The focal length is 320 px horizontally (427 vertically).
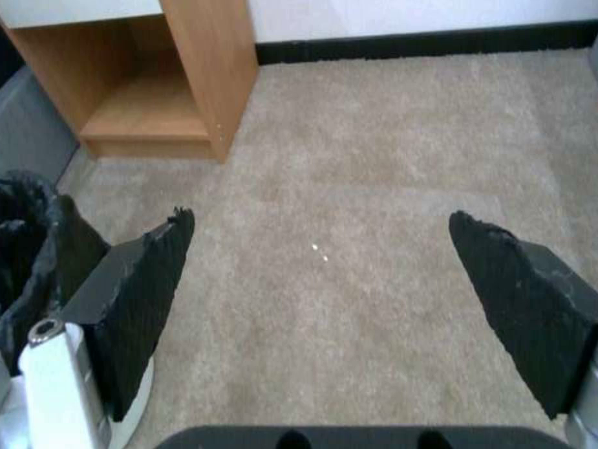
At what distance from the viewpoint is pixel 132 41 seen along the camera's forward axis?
0.962m

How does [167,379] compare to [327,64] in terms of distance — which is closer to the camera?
[167,379]

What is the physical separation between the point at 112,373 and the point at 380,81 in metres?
0.858

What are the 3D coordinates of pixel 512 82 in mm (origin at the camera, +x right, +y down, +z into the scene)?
(507, -252, 745)

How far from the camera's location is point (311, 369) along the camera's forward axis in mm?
499

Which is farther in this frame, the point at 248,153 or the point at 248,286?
the point at 248,153

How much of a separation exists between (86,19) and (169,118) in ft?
0.728

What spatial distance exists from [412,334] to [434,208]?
0.205 metres

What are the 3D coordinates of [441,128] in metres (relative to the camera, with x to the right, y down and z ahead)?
(0.320, -0.162, 0.708)

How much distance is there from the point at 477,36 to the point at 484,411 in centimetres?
68.4

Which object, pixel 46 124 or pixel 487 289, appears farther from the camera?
pixel 46 124

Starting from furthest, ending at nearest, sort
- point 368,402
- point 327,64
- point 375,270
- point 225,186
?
point 327,64 > point 225,186 > point 375,270 > point 368,402

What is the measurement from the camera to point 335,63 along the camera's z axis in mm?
902

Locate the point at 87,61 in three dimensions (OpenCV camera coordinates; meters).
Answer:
(-0.557, -0.323, 0.824)

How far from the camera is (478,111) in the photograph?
0.716 metres

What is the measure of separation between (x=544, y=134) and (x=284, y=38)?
0.658 m

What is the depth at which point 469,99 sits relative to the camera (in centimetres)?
74.1

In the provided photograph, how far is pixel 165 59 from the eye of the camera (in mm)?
932

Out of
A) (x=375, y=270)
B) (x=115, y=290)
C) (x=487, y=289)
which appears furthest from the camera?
(x=375, y=270)

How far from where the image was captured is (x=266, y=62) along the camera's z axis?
952 mm

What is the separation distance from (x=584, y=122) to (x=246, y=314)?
0.739 m

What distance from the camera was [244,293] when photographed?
58.5cm

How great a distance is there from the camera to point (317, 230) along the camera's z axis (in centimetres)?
62.7
